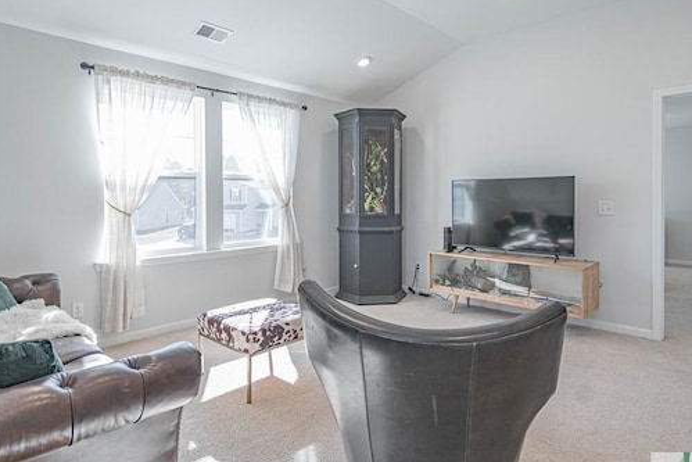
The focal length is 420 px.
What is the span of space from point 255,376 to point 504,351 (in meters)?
2.11

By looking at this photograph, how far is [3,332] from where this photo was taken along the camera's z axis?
6.87 ft

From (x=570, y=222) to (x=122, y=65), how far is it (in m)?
3.90

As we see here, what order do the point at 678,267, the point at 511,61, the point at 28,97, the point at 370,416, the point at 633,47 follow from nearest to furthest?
the point at 370,416 → the point at 28,97 → the point at 633,47 → the point at 511,61 → the point at 678,267

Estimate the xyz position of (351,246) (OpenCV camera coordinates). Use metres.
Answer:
(0.06, 0.17, 4.74)

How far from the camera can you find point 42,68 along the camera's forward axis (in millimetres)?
2943

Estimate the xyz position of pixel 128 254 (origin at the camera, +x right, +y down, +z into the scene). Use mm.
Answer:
(-1716, 182, 3337)

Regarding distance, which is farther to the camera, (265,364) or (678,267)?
(678,267)

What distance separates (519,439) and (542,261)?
270 centimetres

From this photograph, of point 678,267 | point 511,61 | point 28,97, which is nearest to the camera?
point 28,97

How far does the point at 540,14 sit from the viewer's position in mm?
3738

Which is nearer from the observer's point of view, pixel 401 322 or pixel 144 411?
pixel 144 411

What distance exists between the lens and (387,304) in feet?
15.2

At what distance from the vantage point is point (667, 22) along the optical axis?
3.25 meters

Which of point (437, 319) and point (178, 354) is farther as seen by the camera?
point (437, 319)

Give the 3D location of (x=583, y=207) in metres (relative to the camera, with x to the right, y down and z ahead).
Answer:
(2.15, -0.22, 3.78)

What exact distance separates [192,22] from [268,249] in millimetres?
2225

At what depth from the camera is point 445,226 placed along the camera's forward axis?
4703 mm

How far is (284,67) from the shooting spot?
13.4 ft

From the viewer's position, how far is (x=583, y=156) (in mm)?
3748

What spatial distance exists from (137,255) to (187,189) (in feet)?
2.51

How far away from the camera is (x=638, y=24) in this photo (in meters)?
3.38

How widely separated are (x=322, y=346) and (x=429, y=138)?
155 inches
